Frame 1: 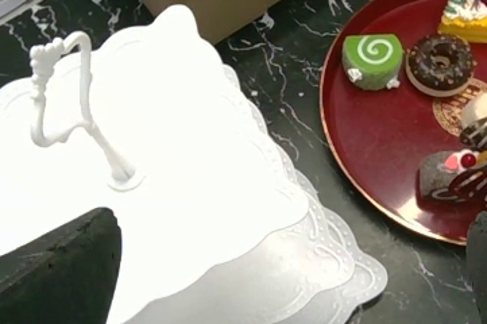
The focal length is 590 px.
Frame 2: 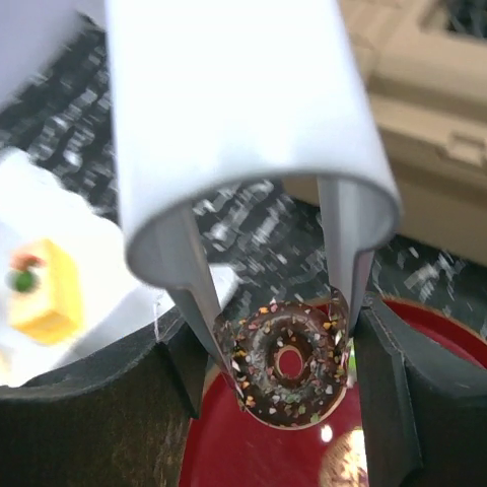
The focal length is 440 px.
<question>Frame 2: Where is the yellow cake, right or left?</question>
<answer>left</answer>
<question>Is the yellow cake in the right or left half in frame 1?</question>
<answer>right</answer>
